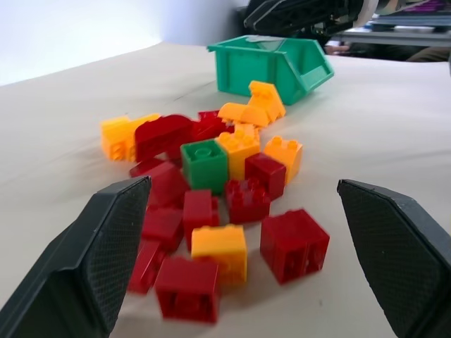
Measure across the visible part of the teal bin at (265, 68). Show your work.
Real size ≈ 19.5 cm
Edges: (216, 65), (333, 74)
Apparent size = √((333 − 216)² + (74 − 65)²) = 117 px
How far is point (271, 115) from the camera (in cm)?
34.3
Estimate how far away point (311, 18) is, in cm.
25.9
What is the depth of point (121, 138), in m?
0.280
